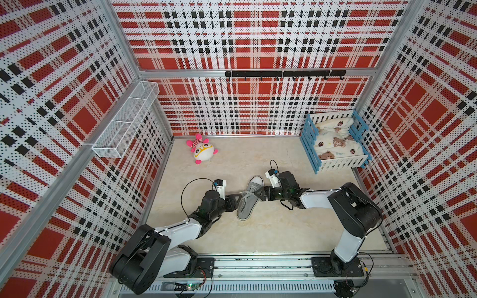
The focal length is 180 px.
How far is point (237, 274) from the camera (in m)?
0.740
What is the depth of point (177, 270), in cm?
59.6
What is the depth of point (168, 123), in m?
1.213
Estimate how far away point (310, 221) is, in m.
0.880
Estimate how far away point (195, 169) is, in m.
1.082
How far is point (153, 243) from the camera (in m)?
0.473
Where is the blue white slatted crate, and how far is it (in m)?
(327, 165), 1.021 m
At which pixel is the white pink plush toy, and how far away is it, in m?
(202, 150), 1.061 m
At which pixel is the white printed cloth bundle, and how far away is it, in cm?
(333, 139), 106.3 cm
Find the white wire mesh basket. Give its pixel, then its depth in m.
(110, 144), 0.691 m
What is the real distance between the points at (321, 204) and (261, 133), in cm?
76.1
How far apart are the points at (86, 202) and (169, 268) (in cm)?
38.2
